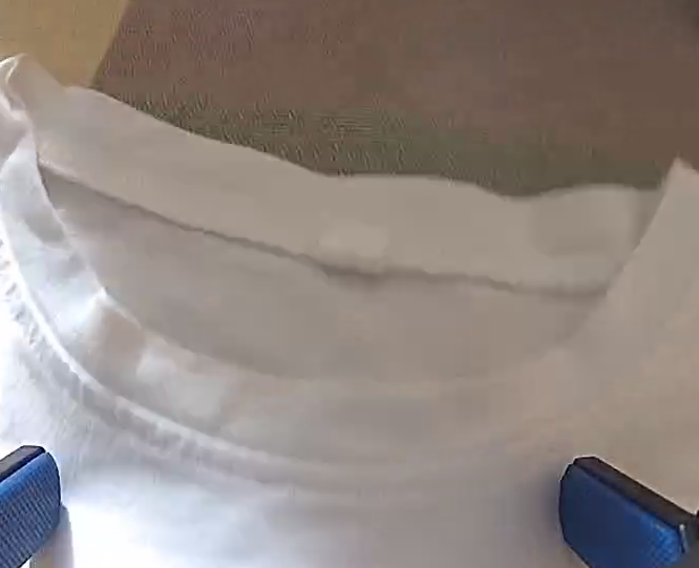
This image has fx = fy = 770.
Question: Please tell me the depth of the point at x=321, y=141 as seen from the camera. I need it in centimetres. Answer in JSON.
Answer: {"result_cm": 19.5}

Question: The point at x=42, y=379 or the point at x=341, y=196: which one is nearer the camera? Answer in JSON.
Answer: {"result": "point at x=42, y=379"}

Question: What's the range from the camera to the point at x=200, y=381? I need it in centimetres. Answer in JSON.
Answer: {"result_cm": 15.7}

